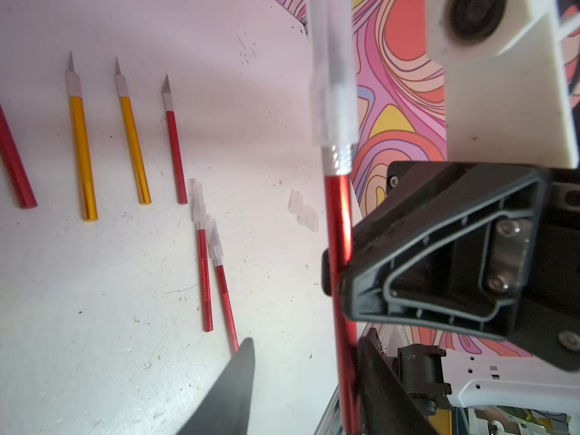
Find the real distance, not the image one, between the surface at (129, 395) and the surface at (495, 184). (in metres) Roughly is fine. 0.26 metres.
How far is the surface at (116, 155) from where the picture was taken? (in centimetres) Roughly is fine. 22 centimetres.
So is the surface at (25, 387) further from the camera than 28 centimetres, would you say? No.
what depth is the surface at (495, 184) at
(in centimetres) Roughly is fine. 8 centimetres.
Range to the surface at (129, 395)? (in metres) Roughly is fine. 0.19 metres.
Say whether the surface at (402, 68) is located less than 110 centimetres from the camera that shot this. Yes.
